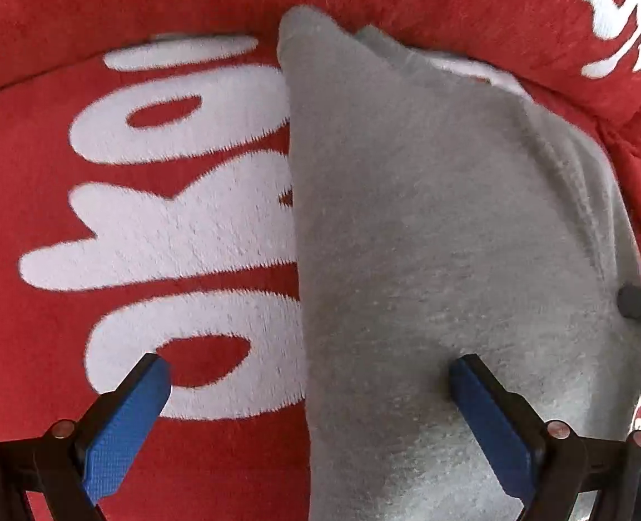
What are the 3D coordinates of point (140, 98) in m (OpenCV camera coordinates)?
(-0.109, -0.099, 0.172)

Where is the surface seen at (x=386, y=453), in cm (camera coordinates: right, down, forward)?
(2.5, 7.2, 11.2)

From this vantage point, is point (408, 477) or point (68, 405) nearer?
point (408, 477)

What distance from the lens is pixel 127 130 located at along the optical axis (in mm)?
165

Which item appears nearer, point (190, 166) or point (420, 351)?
point (420, 351)

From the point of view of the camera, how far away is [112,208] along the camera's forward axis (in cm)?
15.6

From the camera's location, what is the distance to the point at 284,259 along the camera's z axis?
16.5cm

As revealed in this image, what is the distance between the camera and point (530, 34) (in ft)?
0.542

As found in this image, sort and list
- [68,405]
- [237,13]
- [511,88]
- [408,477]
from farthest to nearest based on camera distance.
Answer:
[511,88] > [237,13] > [68,405] > [408,477]

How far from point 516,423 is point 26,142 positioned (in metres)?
0.287

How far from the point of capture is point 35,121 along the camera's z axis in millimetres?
159

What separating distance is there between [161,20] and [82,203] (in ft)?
0.415

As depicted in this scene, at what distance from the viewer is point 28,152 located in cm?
15.2

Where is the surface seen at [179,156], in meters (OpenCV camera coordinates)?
(-0.075, -0.056, 0.168)

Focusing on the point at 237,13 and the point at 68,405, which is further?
the point at 237,13

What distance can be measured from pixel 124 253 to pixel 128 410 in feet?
0.324

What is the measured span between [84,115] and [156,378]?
6.87 inches

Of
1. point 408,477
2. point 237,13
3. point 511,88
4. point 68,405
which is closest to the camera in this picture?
point 408,477

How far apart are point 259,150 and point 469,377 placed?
5.79 inches

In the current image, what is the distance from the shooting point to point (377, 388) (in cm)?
11.9

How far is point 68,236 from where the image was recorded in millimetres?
148

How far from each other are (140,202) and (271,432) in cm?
13.2

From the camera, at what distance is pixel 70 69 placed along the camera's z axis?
0.170 meters
